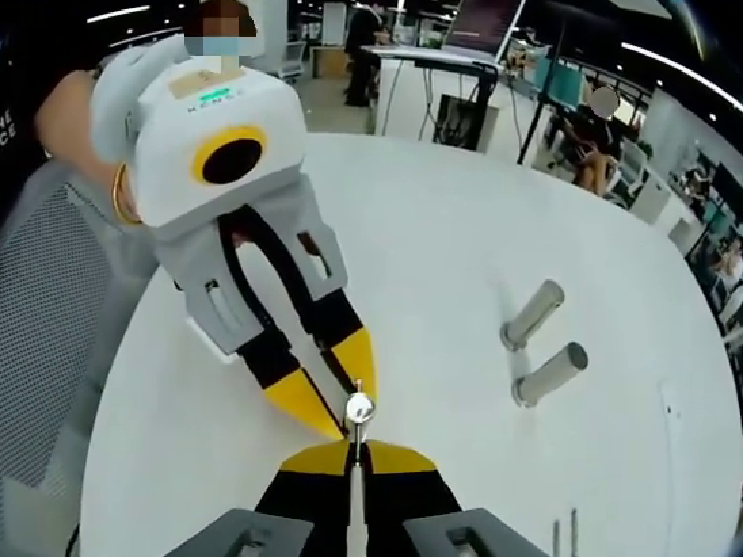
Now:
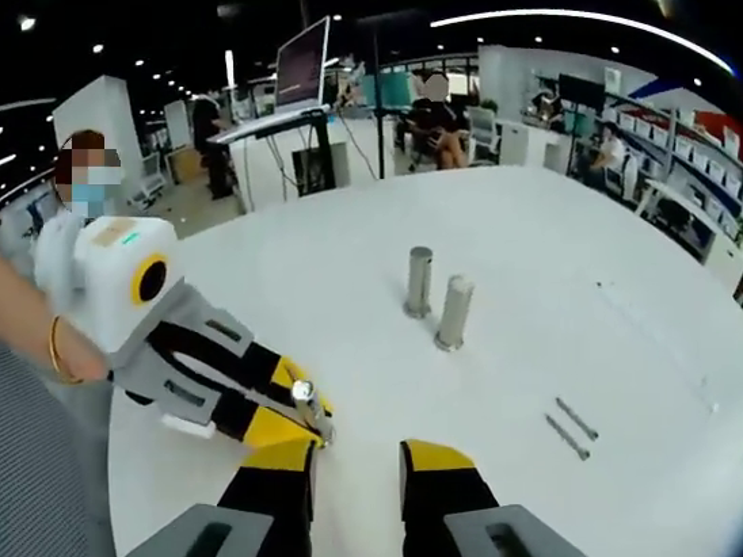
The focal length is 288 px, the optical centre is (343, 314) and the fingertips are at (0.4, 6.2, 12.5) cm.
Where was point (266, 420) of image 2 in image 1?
[300, 389]
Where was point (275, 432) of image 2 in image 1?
[306, 410]
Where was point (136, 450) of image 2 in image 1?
[158, 331]
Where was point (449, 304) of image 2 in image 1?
[552, 363]
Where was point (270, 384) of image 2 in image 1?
[330, 351]
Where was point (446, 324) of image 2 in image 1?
[536, 379]
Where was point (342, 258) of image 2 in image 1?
[463, 235]
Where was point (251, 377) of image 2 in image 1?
[314, 326]
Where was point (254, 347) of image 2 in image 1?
[338, 296]
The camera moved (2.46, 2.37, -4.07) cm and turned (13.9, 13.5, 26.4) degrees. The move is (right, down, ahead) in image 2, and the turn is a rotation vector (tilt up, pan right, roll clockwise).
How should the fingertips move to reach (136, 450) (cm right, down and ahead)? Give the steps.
Same point in image 1: (158, 331)
Lens distortion: too large to triangulate
Depth ≈ 17.8 cm
Right of the camera ≈ -17.7 cm
Down from the camera ≈ 11.6 cm
Offset = (right, down, depth) - fingertips = (-17.7, 11.6, 17.8) - (0.4, 6.2, 12.5) = (-18.1, 5.4, 5.3) cm
Between the fingers? no
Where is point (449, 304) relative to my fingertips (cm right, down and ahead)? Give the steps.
Same point in image 1: (552, 363)
Lens distortion: too large to triangulate
Depth ≈ 20.5 cm
Right of the camera ≈ 7.9 cm
Down from the camera ≈ -0.8 cm
Offset = (right, down, depth) - fingertips = (7.9, -0.8, 20.5) - (0.4, 6.2, 12.5) = (7.5, -7.0, 8.0) cm
Between the fingers? no
